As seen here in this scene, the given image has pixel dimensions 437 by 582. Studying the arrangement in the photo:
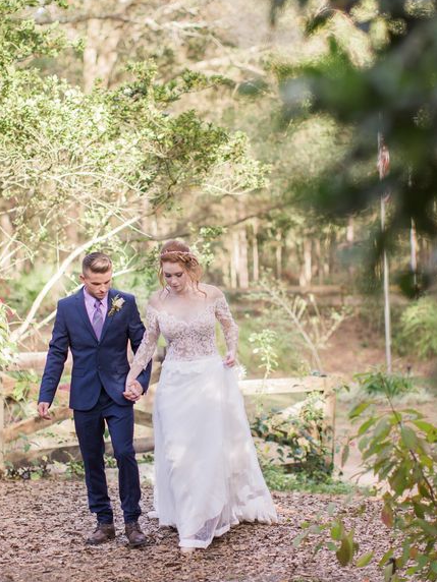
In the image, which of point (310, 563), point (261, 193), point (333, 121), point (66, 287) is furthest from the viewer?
point (261, 193)

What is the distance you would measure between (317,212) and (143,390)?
4.68m

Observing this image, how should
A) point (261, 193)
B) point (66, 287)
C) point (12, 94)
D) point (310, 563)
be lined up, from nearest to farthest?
1. point (310, 563)
2. point (12, 94)
3. point (66, 287)
4. point (261, 193)

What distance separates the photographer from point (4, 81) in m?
8.32

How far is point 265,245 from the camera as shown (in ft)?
84.3

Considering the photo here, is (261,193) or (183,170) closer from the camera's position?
(183,170)

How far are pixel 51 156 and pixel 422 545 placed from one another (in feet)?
16.1

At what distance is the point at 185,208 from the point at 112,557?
51.8 ft

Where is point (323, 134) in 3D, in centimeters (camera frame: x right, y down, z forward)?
(14, -22, 140)

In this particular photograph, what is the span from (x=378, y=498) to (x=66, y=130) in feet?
12.6

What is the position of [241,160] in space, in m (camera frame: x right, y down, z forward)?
(0.22, -1.24, 9.57)

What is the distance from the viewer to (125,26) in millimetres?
16790

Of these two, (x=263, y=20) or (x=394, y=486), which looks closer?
(x=263, y=20)

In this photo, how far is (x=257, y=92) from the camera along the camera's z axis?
158 cm

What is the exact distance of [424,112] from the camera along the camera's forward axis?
1287 mm

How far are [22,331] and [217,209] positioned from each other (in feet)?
43.6

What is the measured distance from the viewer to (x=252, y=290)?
23.9m

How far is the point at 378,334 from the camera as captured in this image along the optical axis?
22814 millimetres

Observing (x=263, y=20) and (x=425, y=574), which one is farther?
(x=425, y=574)

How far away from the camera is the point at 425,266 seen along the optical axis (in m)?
1.49

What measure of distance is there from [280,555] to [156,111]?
4815 millimetres

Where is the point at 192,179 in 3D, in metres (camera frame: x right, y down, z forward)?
(-0.25, -1.07, 9.66)

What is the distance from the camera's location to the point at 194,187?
32.6 ft
